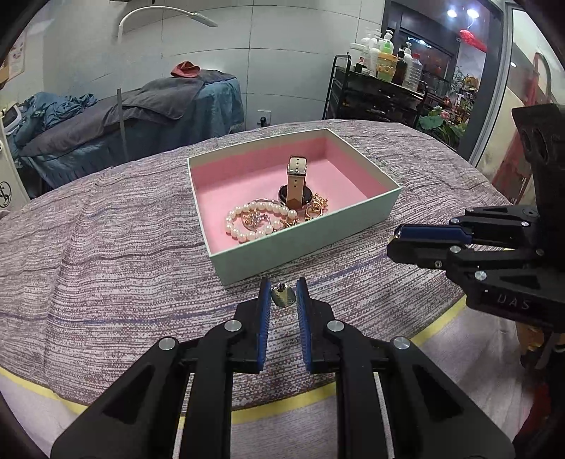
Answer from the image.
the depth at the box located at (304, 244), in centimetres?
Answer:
18.7 centimetres.
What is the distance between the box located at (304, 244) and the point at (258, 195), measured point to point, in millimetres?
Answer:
101 millimetres.
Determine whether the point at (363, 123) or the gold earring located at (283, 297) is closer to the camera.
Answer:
The gold earring located at (283, 297).
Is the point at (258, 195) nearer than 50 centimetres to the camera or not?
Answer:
Yes.
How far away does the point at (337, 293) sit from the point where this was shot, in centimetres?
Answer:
17.7 centimetres.
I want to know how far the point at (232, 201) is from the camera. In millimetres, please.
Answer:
251 millimetres.
